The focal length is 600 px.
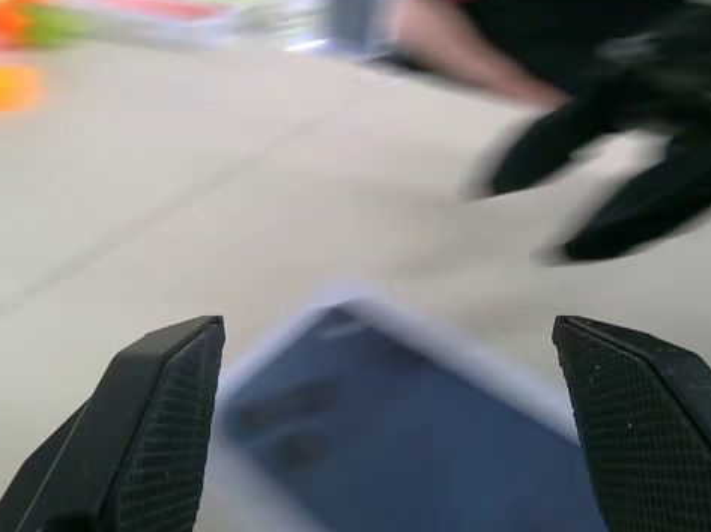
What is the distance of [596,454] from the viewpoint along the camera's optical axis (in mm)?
87

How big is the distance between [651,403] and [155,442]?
60mm

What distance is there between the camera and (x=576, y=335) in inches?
3.78

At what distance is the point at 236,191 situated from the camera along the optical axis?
0.36 metres

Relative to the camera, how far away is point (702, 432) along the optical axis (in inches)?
2.58

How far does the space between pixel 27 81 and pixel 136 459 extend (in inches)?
19.34

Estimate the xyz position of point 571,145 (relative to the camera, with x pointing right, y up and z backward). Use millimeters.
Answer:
(92, 51, -254)

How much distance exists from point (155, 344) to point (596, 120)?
0.725 feet

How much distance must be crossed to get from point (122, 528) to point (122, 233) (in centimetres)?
27.3

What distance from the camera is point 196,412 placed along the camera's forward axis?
8.5 cm

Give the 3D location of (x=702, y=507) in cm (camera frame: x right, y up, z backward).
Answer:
(3.7, -2.6, -6.3)

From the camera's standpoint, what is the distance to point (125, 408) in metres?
0.07

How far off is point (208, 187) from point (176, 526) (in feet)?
0.99

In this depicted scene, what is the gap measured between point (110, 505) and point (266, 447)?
0.15 metres

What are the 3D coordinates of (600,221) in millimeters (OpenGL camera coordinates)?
(79, 14, -192)

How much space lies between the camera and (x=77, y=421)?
6.6cm

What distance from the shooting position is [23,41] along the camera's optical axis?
1.693 ft

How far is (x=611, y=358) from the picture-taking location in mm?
84
